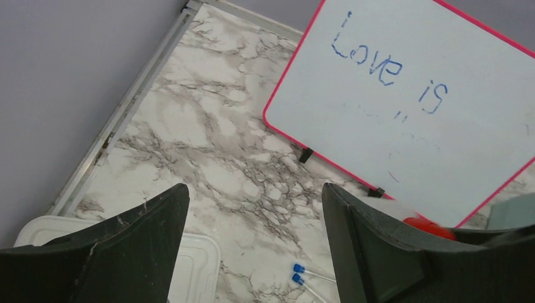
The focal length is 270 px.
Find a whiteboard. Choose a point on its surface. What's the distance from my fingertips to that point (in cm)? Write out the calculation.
Where the fingertips would meet: pixel (256, 189), depth ≈ 14.9 cm
Whiteboard: pixel (404, 94), depth ≈ 44.0 cm
Ahead = object depth - fingertip depth = 44.0 - 14.9 = 29.1 cm
Right of the fingertips ≈ 22.4 cm
Down from the fingertips ≈ -11.6 cm
Distance = √(ahead² + right² + down²) = √(29.1² + 22.4² + (-11.6)²) = 38.5 cm
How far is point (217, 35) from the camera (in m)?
0.584
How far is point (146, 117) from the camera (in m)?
0.496
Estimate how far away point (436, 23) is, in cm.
39.5
